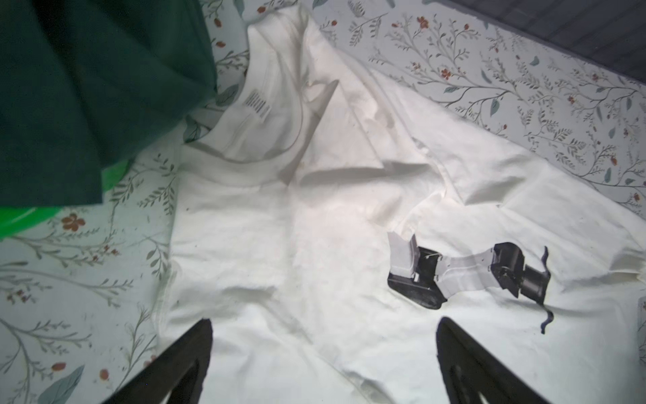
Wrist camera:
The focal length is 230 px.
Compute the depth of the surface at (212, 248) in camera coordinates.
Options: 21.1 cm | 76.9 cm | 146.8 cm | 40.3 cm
21.1 cm
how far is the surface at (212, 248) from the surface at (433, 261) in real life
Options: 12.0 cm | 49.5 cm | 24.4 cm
24.4 cm
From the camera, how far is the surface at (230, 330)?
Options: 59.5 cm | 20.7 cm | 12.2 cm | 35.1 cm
20.7 cm
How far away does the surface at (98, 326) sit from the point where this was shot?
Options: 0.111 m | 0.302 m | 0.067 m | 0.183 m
0.183 m
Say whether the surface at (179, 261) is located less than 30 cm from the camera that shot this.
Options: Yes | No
Yes
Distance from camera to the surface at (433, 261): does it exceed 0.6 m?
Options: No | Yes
No
